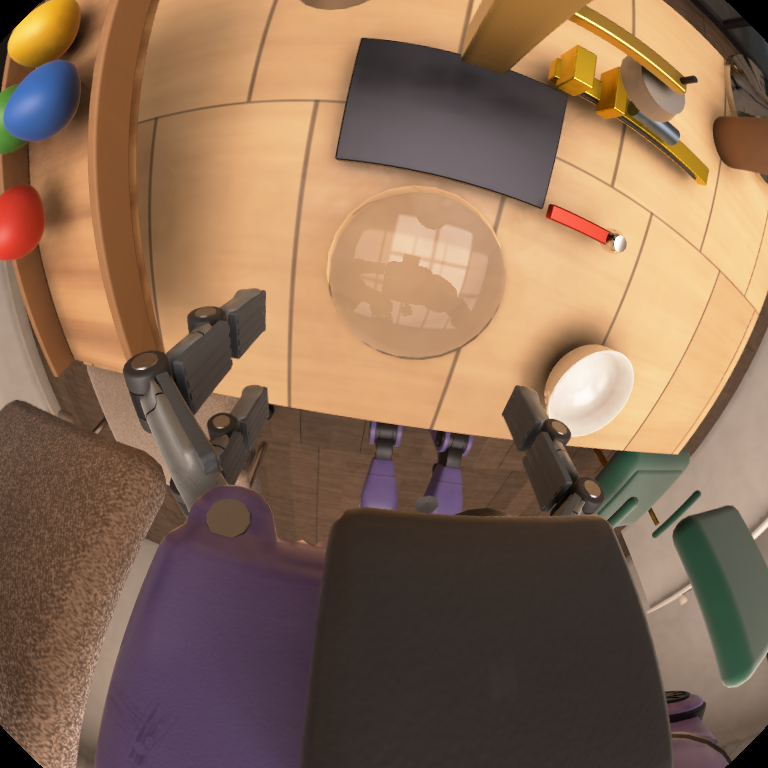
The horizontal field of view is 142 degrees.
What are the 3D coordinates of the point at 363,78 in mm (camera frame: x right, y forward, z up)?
(-16, 158, 239)

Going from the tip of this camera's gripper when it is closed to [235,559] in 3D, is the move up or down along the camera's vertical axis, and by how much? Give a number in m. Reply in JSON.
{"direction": "down", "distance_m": 0.027}

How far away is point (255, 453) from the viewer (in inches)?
33.68

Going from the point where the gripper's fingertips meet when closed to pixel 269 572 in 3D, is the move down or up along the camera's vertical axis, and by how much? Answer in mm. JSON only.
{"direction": "down", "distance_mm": 28}

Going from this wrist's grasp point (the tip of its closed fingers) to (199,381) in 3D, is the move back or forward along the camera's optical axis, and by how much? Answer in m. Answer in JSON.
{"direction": "back", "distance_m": 0.069}

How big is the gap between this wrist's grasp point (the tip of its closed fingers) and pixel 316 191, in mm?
199

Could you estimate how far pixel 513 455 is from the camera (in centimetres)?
160.2

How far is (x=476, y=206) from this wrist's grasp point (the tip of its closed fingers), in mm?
196

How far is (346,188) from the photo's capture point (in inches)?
9.21

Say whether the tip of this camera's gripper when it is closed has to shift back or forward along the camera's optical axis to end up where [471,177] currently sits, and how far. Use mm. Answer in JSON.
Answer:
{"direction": "forward", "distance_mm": 50}

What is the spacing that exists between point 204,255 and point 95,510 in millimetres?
361

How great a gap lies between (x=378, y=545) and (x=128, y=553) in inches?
18.86

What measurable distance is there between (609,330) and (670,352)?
14.1cm

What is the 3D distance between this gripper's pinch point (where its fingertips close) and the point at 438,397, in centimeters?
21.3

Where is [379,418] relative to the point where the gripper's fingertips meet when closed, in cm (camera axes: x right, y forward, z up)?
(-0.9, 22.4, -4.5)

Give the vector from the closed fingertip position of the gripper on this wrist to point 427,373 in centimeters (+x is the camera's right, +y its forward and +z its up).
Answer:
(4.4, 18.6, 0.9)

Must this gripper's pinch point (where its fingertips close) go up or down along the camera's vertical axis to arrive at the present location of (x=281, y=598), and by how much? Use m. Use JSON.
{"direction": "down", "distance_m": 0.030}

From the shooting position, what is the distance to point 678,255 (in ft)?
0.761

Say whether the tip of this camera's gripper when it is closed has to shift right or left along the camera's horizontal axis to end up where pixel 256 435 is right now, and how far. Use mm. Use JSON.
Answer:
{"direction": "left", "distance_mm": 70}

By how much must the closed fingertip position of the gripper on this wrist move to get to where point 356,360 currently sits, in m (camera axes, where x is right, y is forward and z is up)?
(-0.034, 0.179, 0.023)
